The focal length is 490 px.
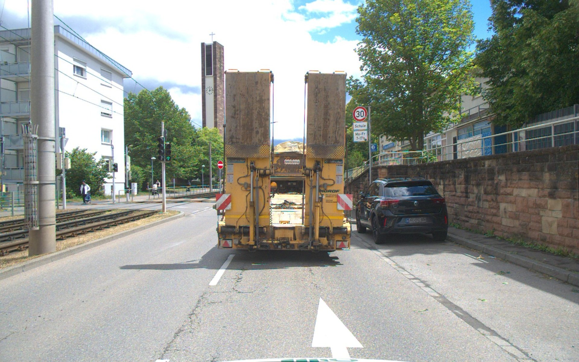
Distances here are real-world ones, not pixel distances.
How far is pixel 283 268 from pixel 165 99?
57009 millimetres

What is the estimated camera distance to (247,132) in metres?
8.87

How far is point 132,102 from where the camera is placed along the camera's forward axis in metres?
63.8

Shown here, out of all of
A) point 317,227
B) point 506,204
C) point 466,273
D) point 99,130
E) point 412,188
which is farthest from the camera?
point 99,130

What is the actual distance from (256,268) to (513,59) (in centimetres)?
1230

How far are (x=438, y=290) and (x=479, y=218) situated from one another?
6004mm

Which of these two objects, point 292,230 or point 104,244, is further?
point 104,244

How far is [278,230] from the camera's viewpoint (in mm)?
9212

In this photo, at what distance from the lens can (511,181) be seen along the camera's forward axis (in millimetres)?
10608

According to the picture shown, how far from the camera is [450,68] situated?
23.2 m

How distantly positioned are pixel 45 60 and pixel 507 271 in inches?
381

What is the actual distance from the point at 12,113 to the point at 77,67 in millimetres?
7186

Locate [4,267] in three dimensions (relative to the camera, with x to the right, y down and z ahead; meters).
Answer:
(-5.25, 1.54, 8.81)

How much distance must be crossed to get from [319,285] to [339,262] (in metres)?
2.03

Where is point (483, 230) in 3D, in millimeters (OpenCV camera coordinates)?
(4697, 1236, 12063)

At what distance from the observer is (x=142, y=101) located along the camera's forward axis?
61.8 m

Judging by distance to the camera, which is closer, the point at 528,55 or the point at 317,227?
the point at 317,227

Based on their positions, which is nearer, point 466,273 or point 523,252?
point 466,273

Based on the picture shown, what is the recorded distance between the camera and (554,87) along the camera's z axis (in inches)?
528

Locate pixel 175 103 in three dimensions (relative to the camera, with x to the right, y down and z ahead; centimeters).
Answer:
(-1532, -918, 6260)

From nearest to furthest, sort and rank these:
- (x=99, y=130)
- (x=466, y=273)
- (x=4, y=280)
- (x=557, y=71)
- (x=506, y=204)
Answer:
(x=4, y=280), (x=466, y=273), (x=506, y=204), (x=557, y=71), (x=99, y=130)

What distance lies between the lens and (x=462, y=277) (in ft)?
25.2

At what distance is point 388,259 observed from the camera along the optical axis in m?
9.55
